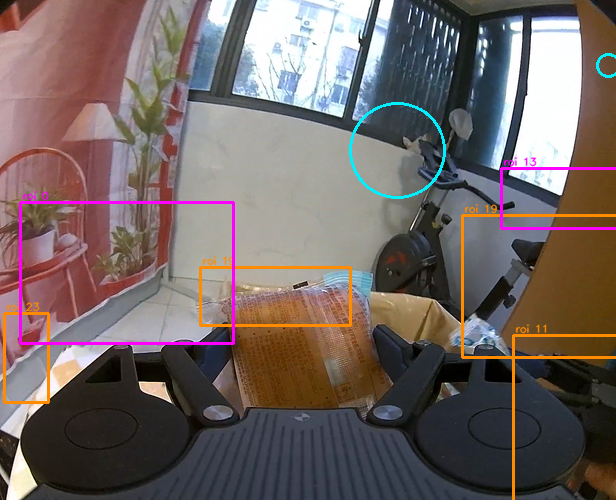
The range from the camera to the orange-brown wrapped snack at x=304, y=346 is 0.4 feet.
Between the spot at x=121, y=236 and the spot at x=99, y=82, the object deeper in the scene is the spot at x=121, y=236.
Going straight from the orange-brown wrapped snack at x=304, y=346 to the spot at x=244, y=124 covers 4.7 feet.
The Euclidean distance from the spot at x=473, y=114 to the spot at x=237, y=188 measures 5.2 feet.
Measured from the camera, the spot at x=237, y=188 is 4.7 feet away.
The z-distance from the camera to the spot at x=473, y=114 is 4.9 feet.
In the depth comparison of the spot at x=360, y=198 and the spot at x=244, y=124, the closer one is the spot at x=244, y=124.
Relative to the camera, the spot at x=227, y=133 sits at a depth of 4.3 feet.
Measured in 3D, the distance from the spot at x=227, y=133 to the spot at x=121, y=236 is 2.4 feet.
